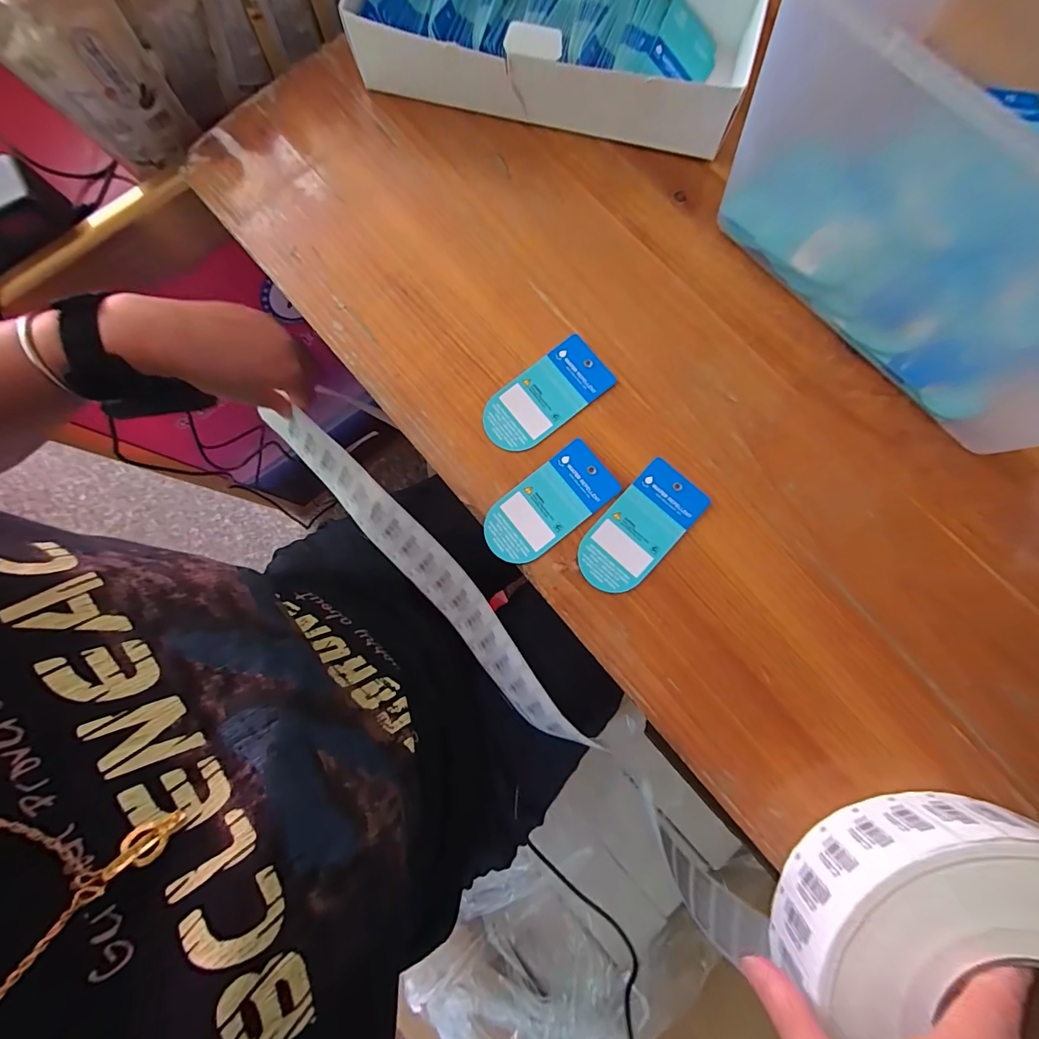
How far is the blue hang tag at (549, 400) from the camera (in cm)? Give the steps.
Edges: (489, 439), (597, 356)
Actual span ~ 9.5 cm
Span in pixels = sqrt((597 - 489)**2 + (439 - 356)**2) = 136 px
Focal length ~ 450 px
Distance = focal length * actual span / span in pixels = 450 * 9.5 / 136 = 31.4 cm
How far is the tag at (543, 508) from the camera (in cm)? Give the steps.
Edges: (491, 550), (602, 462)
Actual span ~ 9.6 cm
Span in pixels = sqrt((602 - 491)**2 + (550 - 462)**2) = 142 px
Distance = focal length * actual span / span in pixels = 450 * 9.6 / 142 = 30.4 cm
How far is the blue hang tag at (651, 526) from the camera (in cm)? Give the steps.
Edges: (687, 478), (591, 585)
Actual span ~ 9.5 cm
Span in pixels = sqrt((687 - 591)**2 + (585 - 478)**2) = 144 px
Distance = focal length * actual span / span in pixels = 450 * 9.5 / 144 = 29.7 cm
